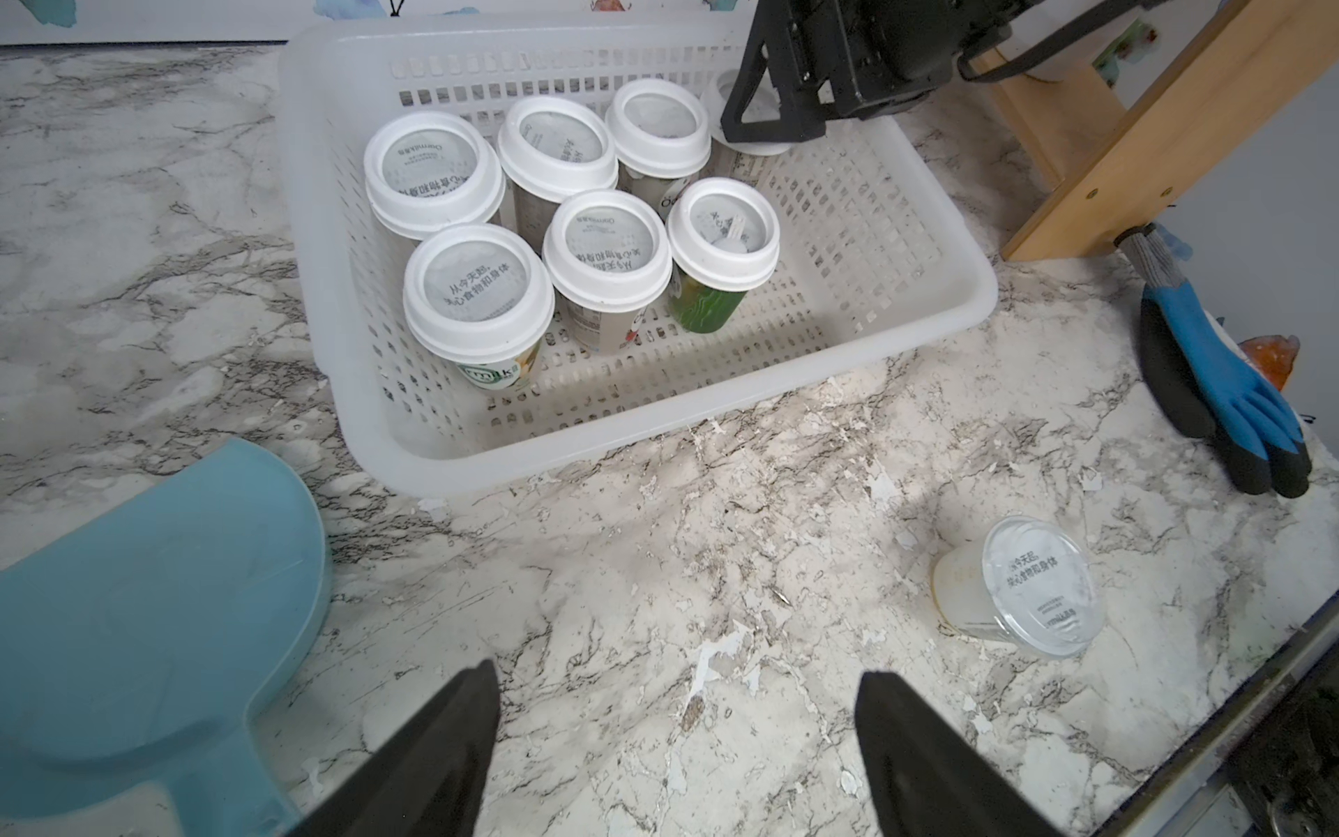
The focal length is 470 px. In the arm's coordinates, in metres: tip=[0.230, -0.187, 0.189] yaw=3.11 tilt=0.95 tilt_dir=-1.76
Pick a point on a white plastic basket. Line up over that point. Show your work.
White plastic basket: at (942, 289)
Spot straight below the gripper: (608, 685)
Offset right in the picture ≈ 0.179 m
Offset up in the picture ≈ 0.196 m
Picture right, in the arm's axes = (cos(yaw), sin(yaw)) = (cos(3.11), sin(3.11)) = (-1.000, 0.032)
Picture up, in the arm's axes = (-sin(yaw), cos(yaw)) = (-0.032, -1.000)
Move = offset right × picture right + offset up × picture up = 0.179 × (-1.000, 0.032) + 0.196 × (-0.032, -1.000) = (-0.185, -0.190) m
New position = tip + move = (0.230, -0.187) + (-0.185, -0.190) = (0.045, -0.377) m
Distance to move = √((-0.185)² + (-0.190)²) = 0.265 m
Lined up already (within 0.02 m)? 0.265 ≥ 0.02, so no
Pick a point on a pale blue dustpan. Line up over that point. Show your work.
Pale blue dustpan: at (144, 616)
Spot straight below the gripper: (608, 685)
Offset right in the picture ≈ -0.222 m
Offset up in the picture ≈ 0.030 m
Picture right, in the arm's axes = (cos(yaw), sin(yaw)) = (cos(3.11), sin(3.11)) = (-1.000, 0.032)
Picture up, in the arm's axes = (-sin(yaw), cos(yaw)) = (-0.032, -1.000)
Move = offset right × picture right + offset up × picture up = -0.222 × (-1.000, 0.032) + 0.030 × (-0.032, -1.000) = (0.221, -0.037) m
New position = tip + move = (0.230, -0.187) + (0.221, -0.037) = (0.451, -0.224) m
Distance to move = √(0.221² + (-0.037)²) = 0.224 m
Lined up already (within 0.02 m)? 0.224 ≥ 0.02, so no
